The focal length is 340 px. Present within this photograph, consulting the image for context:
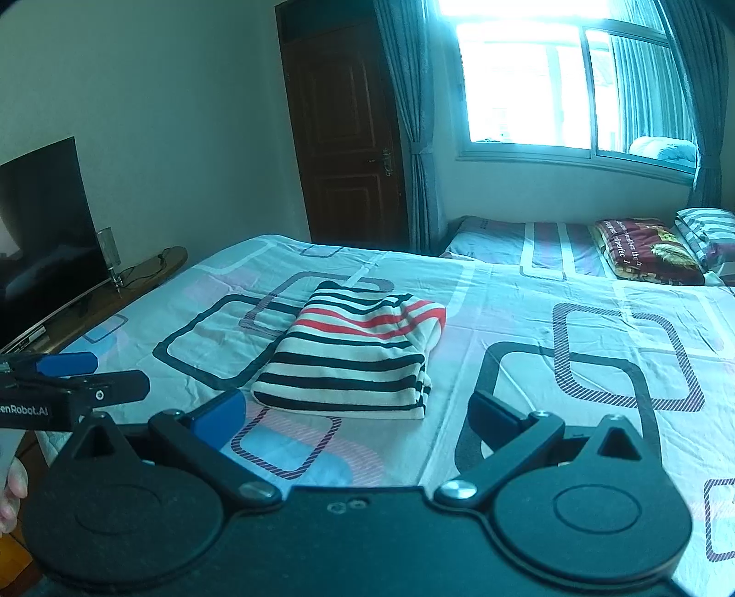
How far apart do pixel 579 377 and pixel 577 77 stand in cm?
211.0

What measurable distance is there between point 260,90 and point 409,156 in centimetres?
115.5

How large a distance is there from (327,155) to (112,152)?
147.0 cm

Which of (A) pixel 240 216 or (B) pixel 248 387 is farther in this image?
(A) pixel 240 216

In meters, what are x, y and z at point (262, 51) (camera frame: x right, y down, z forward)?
(-0.707, -1.863, 1.819)

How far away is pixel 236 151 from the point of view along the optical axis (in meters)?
1.950

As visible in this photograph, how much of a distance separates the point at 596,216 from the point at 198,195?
242.4 cm

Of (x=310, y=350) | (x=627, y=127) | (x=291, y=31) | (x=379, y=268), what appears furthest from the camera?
(x=291, y=31)

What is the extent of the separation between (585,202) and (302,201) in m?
2.022

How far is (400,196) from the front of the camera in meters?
2.188

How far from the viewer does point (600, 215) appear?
1653mm

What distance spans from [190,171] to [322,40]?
4.165 ft

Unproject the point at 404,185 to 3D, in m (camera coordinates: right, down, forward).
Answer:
(0.282, -0.848, 2.143)

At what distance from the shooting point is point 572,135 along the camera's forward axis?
1625mm

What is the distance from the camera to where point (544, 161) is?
5.554 ft

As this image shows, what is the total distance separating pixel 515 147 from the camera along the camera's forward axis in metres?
1.741

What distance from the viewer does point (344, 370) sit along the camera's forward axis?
0.439 meters

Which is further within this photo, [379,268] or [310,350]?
[379,268]

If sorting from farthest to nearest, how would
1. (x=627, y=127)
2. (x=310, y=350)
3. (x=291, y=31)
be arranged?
(x=291, y=31) → (x=627, y=127) → (x=310, y=350)

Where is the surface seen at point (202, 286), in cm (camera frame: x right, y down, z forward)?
(-40.2, -7.0, 79.6)

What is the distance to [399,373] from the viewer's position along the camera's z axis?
0.419 meters

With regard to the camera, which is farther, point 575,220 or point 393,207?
point 393,207

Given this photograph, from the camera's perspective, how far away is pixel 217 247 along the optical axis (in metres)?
2.010
